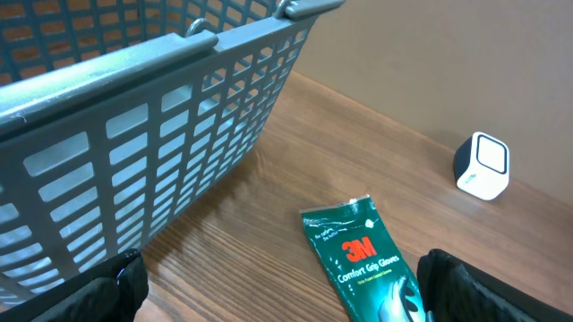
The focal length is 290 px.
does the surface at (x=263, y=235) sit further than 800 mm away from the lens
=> no
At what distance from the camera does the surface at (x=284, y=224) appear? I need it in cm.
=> Estimated at 42.6 cm.
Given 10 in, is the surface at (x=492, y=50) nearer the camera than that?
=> no
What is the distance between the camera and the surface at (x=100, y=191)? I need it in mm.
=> About 178 mm from the camera.
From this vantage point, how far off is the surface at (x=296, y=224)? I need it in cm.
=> Roughly 43.4 cm from the viewpoint.
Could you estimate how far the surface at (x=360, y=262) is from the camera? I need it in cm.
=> 40.5 cm from the camera.
